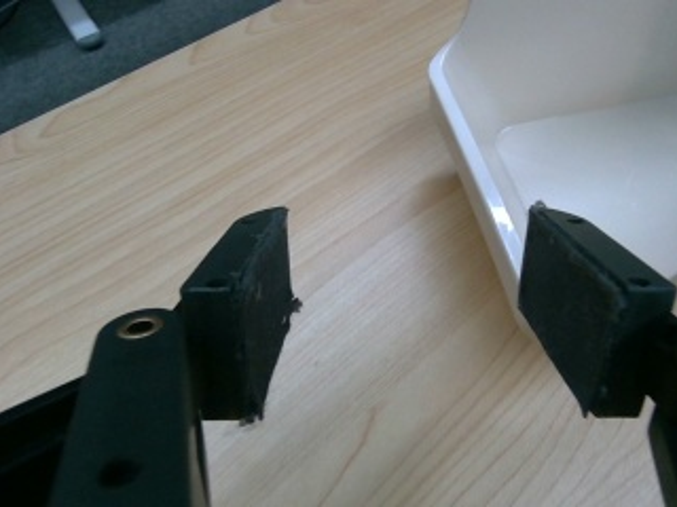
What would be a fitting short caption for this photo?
Open gripper over a table
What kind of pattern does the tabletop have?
Light wood grain
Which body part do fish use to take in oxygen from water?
Fish use their gills to take in oxygen from water.
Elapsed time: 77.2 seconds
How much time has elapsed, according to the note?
77.2 seconds
Tell me if the spot at [39, 100] is nearer to the camera than 200 cm.
yes
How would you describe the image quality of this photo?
The image is slightly soft and grainy, with fairly even lighting.
Tell me how far into the scene the white tray at pixel [614, 159] sits, measured from the camera.
It's roughly 23 cm from the lens.
